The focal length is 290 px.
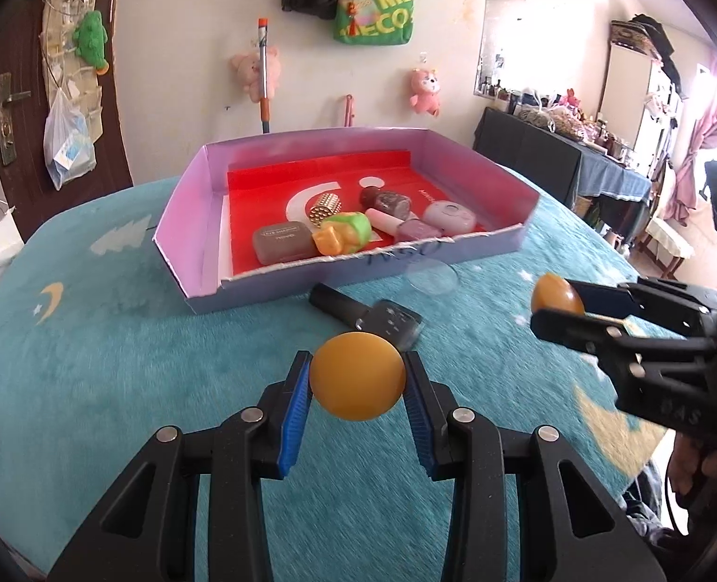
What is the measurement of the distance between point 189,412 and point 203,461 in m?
0.091

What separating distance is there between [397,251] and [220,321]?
130 millimetres

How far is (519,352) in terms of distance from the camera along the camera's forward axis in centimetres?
17.8

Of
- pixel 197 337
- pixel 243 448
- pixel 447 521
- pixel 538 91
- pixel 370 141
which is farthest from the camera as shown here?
pixel 538 91

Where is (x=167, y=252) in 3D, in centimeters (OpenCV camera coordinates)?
(-11.8, -2.4, 15.0)

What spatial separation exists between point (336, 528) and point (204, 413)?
0.304ft

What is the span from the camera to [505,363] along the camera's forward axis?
0.562 feet

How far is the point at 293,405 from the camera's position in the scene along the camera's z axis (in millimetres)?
85

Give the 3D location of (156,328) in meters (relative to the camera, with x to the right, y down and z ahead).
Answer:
(-0.146, 0.028, 0.172)

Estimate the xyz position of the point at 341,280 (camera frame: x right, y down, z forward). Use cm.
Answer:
(-1.2, -0.7, 20.3)

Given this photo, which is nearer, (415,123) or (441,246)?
(441,246)

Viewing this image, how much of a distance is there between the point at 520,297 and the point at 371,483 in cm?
18.7

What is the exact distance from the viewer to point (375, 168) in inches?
14.59

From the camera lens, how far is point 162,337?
16.7 centimetres

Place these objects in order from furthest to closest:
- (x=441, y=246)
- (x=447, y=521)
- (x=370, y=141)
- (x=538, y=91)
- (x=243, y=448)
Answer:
(x=538, y=91)
(x=370, y=141)
(x=441, y=246)
(x=447, y=521)
(x=243, y=448)

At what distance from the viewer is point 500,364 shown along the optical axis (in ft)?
0.560

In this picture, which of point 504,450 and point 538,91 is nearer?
point 504,450

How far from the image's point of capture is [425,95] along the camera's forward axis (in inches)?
41.87

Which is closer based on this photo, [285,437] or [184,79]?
[285,437]

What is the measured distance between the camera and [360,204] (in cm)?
30.9

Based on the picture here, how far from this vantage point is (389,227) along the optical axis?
0.846 ft

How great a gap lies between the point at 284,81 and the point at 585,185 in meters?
1.352

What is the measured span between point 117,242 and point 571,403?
449 mm
